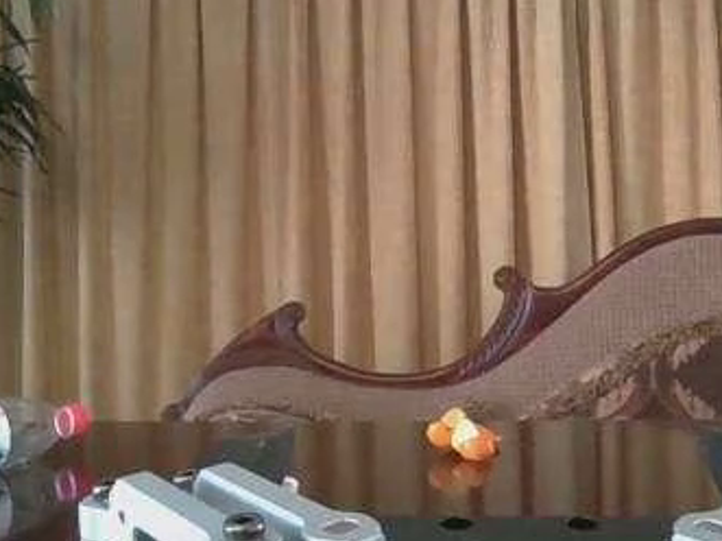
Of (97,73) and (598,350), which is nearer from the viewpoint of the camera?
(598,350)

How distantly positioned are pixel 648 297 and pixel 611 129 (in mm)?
777

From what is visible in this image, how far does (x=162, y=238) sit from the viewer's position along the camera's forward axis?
2.90m

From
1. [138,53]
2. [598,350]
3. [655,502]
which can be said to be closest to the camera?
[655,502]

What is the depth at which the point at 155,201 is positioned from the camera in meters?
2.90

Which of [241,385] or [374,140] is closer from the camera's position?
[241,385]

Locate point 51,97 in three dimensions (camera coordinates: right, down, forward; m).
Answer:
(-1.026, -0.584, 2.964)

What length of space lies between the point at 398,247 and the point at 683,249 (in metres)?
0.96

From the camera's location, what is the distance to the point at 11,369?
2988mm

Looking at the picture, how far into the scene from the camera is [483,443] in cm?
77.8

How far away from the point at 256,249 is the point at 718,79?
156.7 cm

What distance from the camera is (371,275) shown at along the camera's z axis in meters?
2.76

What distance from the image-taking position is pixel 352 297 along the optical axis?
276.3 cm

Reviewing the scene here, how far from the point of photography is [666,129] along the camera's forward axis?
2583 mm

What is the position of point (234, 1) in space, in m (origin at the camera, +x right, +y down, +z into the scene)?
(-0.409, -0.887, 2.839)

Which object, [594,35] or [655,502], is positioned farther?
[594,35]

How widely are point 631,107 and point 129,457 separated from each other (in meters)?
2.15

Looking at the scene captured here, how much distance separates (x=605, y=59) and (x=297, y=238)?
1124 mm

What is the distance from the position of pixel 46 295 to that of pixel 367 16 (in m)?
1.41

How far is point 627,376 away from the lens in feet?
5.91

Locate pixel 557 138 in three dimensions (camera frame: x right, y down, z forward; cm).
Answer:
(60.1, -40.5, 255.9)

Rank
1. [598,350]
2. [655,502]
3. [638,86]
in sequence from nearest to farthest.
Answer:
[655,502], [598,350], [638,86]

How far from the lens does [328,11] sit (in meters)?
2.77
